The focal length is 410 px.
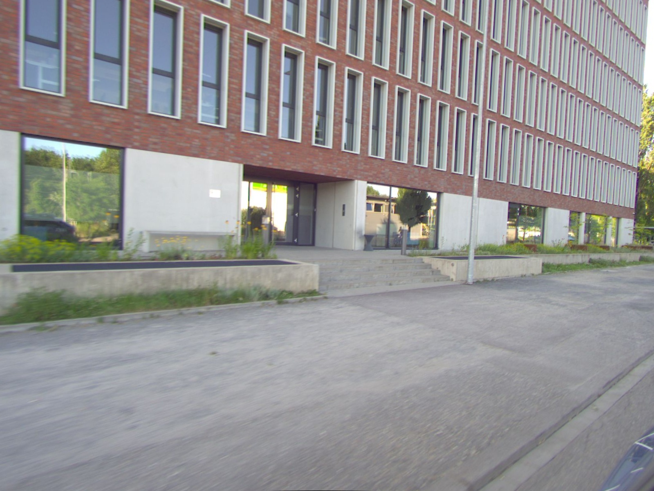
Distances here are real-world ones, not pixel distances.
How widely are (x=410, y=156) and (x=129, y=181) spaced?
36.4ft

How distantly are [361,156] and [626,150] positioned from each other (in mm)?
28962

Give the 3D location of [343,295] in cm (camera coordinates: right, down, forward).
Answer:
(36, 102, 864)

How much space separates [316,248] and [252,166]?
3.77 metres

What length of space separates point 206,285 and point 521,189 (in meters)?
20.8

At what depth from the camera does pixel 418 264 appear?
1242cm

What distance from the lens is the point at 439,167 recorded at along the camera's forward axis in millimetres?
18253

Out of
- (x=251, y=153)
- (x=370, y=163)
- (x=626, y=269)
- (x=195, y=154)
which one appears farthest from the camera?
(x=626, y=269)

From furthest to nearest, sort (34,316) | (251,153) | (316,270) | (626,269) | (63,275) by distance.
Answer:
1. (626,269)
2. (251,153)
3. (316,270)
4. (63,275)
5. (34,316)

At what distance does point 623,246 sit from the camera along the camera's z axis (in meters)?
27.6

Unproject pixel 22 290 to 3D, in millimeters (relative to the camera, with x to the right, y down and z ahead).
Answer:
(-4307, 609, 5695)

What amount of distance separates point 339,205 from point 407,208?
7.11 meters

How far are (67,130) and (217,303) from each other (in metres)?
6.22

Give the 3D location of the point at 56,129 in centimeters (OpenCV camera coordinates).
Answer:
(-638, -264, 946)

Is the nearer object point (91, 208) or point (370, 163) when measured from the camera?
point (91, 208)

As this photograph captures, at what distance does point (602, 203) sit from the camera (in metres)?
30.5

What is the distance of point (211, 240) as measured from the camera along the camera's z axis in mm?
11967

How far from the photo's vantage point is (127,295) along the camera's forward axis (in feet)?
21.0

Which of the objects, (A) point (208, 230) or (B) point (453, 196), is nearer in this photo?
(A) point (208, 230)

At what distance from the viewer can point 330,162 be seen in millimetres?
14472

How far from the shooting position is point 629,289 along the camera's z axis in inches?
461

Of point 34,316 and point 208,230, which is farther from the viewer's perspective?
point 208,230

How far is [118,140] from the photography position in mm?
10262
